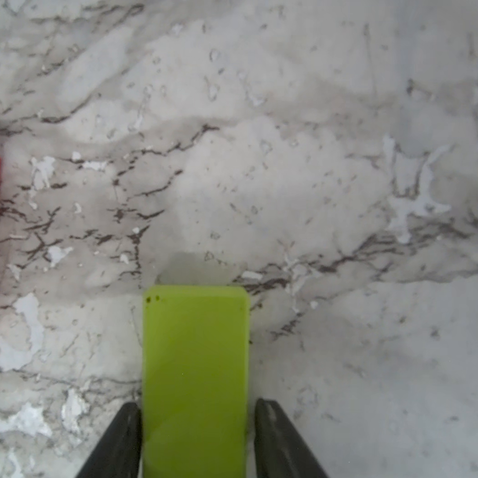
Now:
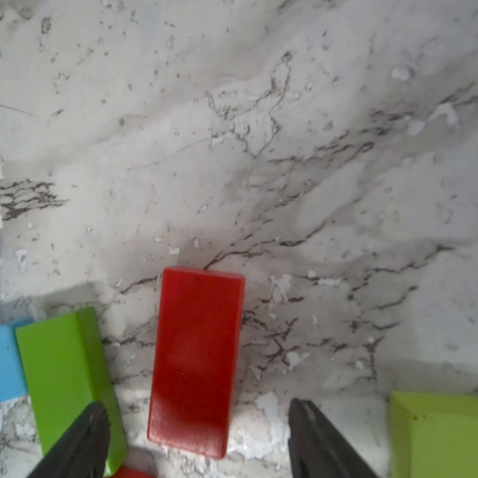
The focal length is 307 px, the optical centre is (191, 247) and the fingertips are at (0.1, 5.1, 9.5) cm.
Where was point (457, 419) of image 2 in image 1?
[189, 300]
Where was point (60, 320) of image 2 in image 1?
out of view
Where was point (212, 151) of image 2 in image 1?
out of view
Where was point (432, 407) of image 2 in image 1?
[171, 290]
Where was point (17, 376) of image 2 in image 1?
out of view
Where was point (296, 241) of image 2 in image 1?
[59, 117]
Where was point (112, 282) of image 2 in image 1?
out of view
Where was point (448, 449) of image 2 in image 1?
[180, 333]
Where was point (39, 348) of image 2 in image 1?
out of view
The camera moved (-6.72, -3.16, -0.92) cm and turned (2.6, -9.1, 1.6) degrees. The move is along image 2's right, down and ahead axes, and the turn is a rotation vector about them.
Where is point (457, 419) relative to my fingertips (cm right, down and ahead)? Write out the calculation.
Match in image 1: (189, 300)
Lens distortion: small
With the camera's turn undone = (189, 300) rotated by (-2.6, 9.1, -1.6) degrees = (240, 315)
Disparity in x = 240 - 457 = -217 px
Pixels from centre = 240 - 191 = 49 px
Depth = (focal length * move right - pixels from centre * move ahead) / disparity = (307 * (-6.72) - 49 * (-0.92)) / (-217) = (-2063.04 - (-45.08)) / (-217) = -2017.96 / (-217) = 9.3 cm
Right of the camera ≈ 8.1 cm
Down from the camera ≈ 4.9 cm
Offset = (right, down, depth) - fingertips = (8.1, 4.9, 9.3) - (0.1, 5.1, 9.5) = (8.0, -0.2, -0.2) cm
Is that point where the fingertips would close? no
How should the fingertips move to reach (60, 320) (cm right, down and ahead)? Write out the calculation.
Match in image 1: out of view, so can't triangulate
Depth by eye ≈ 12.0 cm
Right of the camera ≈ -5.1 cm
Down from the camera ≈ 2.7 cm
Offset = (right, down, depth) - fingertips = (-5.1, 2.7, 12.0) - (0.1, 5.1, 9.5) = (-5.2, -2.4, 2.5) cm
Is that point where the fingertips would close? no
